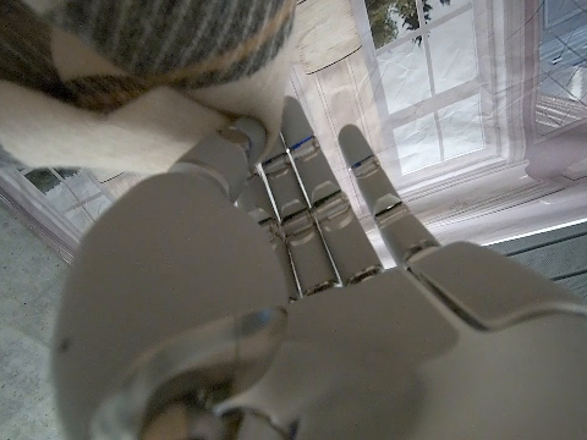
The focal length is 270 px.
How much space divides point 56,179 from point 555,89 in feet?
3.776

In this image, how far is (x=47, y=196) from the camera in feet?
2.439

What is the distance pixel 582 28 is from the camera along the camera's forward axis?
491 millimetres

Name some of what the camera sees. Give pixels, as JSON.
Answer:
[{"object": "cloth", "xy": [127, 55]}]

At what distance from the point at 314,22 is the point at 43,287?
1.015 meters

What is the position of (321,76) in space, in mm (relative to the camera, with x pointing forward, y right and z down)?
(554, 55, -265)

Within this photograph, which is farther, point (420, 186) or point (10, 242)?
point (10, 242)

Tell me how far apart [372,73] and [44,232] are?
0.982 meters

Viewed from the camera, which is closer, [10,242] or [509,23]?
[509,23]

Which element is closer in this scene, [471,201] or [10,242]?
[471,201]

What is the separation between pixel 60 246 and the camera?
83.4 cm

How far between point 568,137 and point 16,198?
1352mm

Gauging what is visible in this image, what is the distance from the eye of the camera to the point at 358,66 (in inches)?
21.31

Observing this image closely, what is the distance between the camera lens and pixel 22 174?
707 mm

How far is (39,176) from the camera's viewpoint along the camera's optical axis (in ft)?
2.334

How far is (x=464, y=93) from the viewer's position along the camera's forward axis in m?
0.552

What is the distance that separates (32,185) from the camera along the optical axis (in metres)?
0.724

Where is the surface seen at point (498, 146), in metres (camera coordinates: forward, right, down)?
(0.599, 0.444, -0.147)
